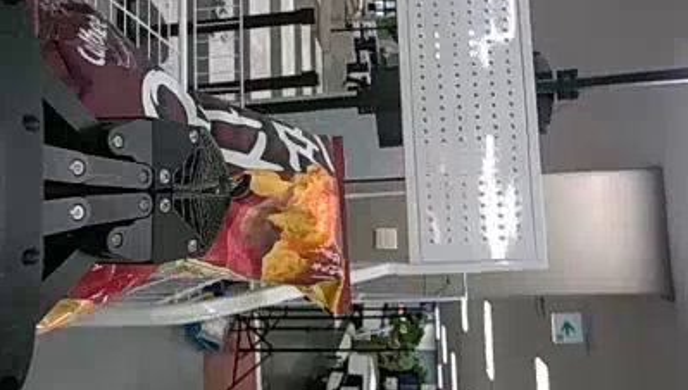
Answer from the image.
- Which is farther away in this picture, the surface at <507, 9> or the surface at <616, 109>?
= surface at <616, 109>
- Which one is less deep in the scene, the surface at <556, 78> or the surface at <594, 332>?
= surface at <556, 78>
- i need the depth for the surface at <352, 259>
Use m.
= 2.23
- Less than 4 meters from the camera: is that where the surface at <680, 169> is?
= yep
